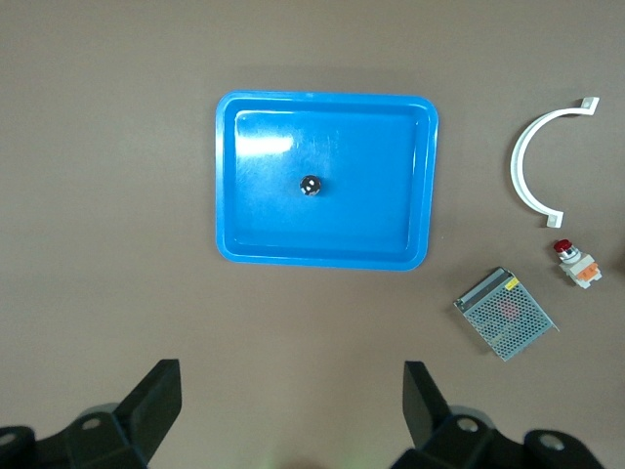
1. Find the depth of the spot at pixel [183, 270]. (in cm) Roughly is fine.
approximately 64 cm
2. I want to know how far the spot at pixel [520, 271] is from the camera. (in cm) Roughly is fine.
approximately 62 cm
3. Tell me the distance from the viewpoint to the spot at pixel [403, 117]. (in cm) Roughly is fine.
approximately 59 cm
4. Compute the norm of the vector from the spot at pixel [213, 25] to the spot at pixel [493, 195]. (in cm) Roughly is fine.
approximately 51 cm
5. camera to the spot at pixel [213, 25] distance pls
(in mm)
approximately 576 mm
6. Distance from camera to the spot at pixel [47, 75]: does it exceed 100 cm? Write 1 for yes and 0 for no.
0
